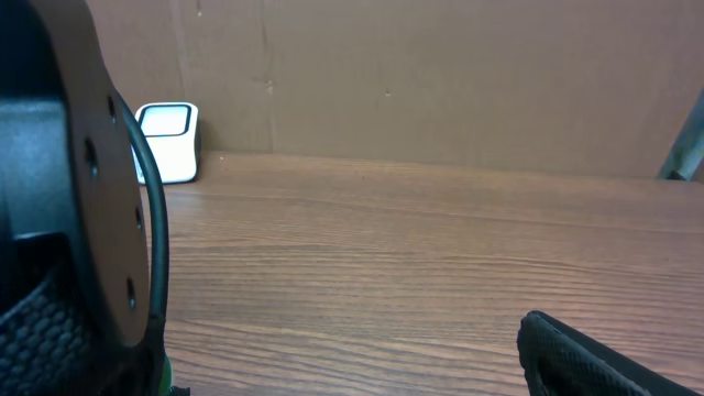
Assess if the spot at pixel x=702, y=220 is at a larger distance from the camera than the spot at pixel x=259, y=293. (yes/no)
yes
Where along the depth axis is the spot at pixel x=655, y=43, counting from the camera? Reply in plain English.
It's about 49.6 centimetres away.
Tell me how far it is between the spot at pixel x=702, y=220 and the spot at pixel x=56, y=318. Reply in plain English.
Around 68.4 centimetres, point to point.
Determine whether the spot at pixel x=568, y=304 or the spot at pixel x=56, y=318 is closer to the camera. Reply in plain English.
The spot at pixel x=56, y=318, I think.
